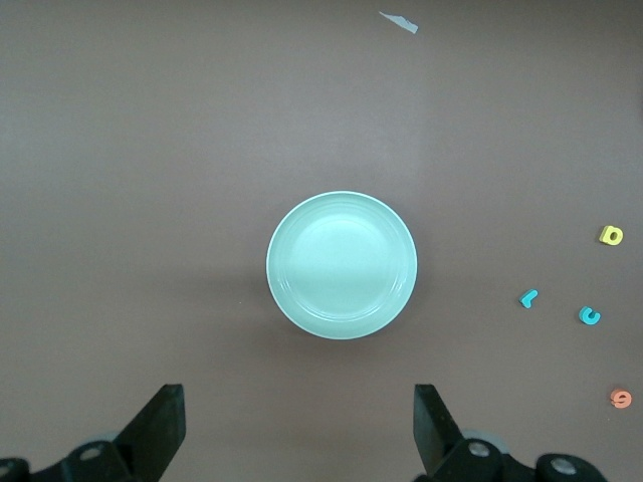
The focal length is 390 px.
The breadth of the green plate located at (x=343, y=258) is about 19.7 cm.
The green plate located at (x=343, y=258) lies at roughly 53.0 cm from the camera.
